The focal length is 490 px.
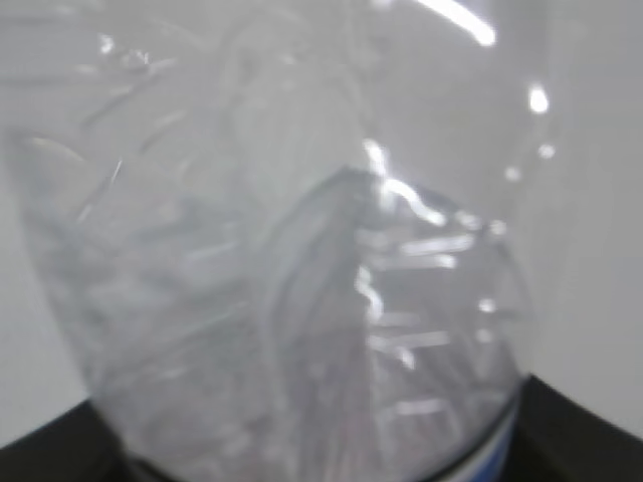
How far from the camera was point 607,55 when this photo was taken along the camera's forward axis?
0.27 metres

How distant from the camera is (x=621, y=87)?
0.26m

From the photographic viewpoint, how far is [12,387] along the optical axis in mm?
181

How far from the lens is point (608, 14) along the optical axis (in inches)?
10.70

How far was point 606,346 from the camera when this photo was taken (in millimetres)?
222

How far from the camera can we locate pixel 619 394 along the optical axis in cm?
21.5
